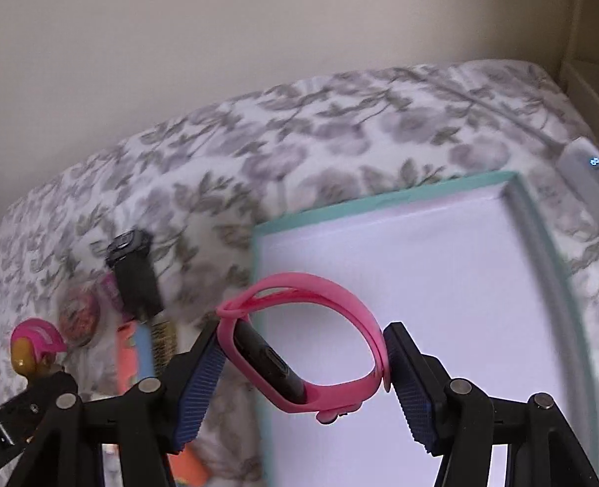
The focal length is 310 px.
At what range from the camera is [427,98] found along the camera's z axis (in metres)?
0.307

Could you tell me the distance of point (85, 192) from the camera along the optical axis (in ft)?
1.386

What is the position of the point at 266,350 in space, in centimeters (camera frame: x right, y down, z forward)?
(-1.2, 3.8, 10.4)

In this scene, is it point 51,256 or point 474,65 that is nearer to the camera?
point 474,65

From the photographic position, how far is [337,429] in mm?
182

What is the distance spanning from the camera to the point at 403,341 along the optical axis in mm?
93

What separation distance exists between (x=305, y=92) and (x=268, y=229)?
0.733 feet

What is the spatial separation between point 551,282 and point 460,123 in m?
0.192

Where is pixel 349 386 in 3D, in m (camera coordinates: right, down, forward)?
(0.019, 0.055, 0.106)

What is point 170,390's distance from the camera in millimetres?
70

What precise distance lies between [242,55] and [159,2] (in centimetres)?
14.8

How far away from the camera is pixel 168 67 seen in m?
0.369

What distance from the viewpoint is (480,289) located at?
20.0cm

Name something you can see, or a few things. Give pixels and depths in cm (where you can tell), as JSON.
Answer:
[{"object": "white power bank", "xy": [593, 189]}, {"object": "round orange case", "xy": [79, 317], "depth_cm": 26.6}, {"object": "pink fitness band", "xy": [336, 392]}, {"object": "toy dog", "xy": [34, 345]}, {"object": "black charger", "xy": [133, 268], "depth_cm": 25.4}]

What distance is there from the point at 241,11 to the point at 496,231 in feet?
1.278

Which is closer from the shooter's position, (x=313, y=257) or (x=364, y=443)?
(x=364, y=443)

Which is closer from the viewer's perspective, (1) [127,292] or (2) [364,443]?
(2) [364,443]

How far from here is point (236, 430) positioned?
0.657 ft
